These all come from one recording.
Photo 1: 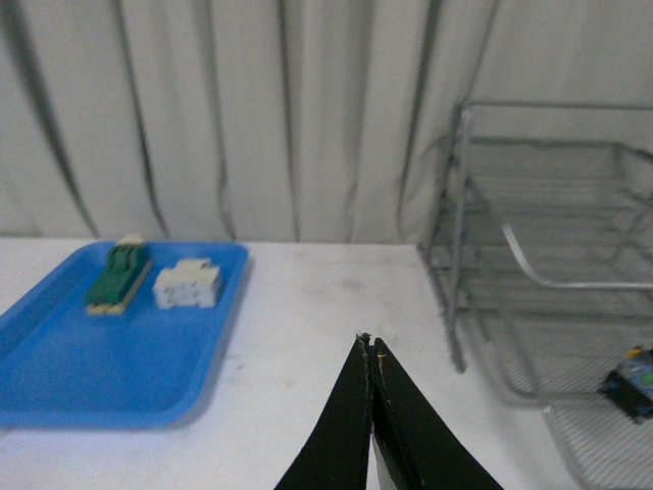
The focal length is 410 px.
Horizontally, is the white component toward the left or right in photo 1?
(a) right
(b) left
b
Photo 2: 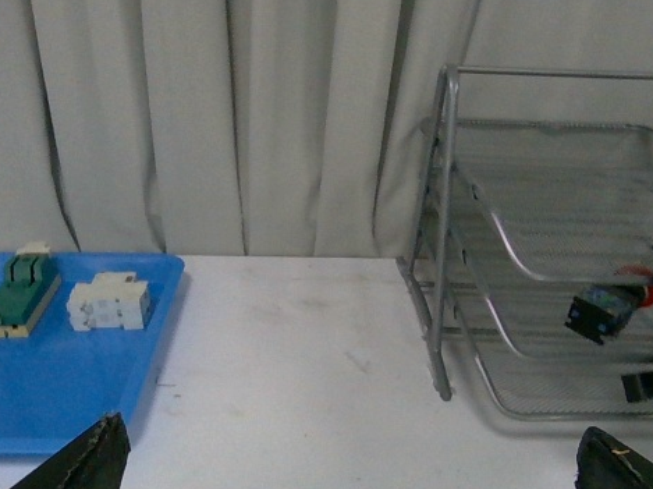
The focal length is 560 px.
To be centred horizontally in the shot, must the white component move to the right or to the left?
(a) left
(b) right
b
